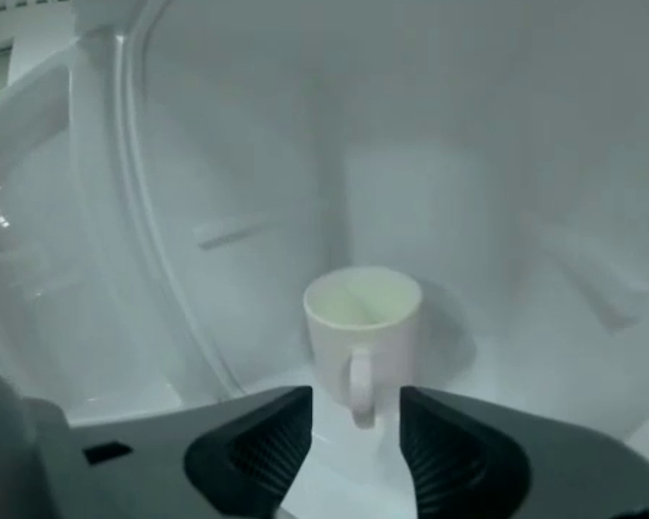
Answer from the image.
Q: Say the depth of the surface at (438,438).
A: The surface at (438,438) is at a depth of 2 in.
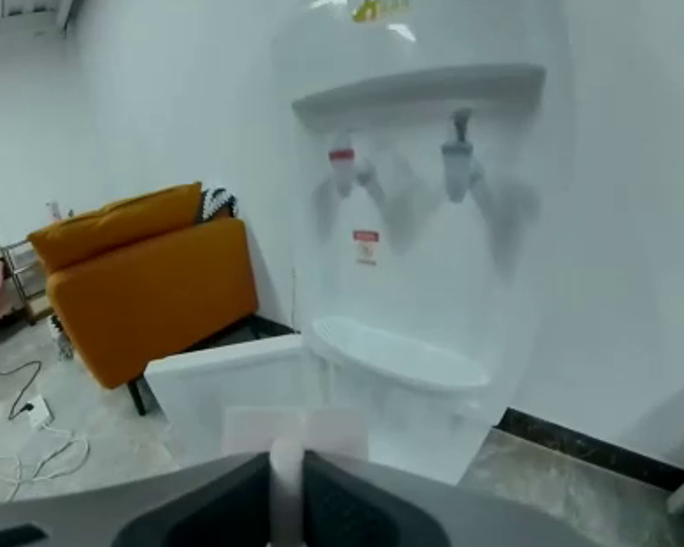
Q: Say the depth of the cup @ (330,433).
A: The cup @ (330,433) is at a depth of 5 in.
